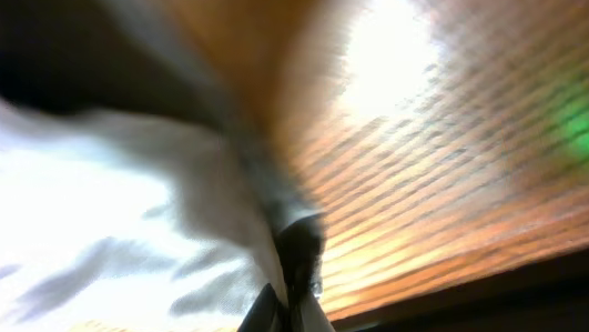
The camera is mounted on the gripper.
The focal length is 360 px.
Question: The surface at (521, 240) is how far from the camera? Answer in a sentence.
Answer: The distance between the camera and the surface at (521, 240) comes out to 10.7 centimeters.

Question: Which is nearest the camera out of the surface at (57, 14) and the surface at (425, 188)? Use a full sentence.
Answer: Between the surface at (425, 188) and the surface at (57, 14), the nearer to the camera turns out to be the surface at (57, 14).

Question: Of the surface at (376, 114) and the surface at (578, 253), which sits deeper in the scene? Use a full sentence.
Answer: Ranking the surface at (376, 114) and the surface at (578, 253) by depth, the farther comes out as the surface at (578, 253).

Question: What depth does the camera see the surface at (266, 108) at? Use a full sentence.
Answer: Looking through the camera, the surface at (266, 108) is about 7.3 centimeters away.

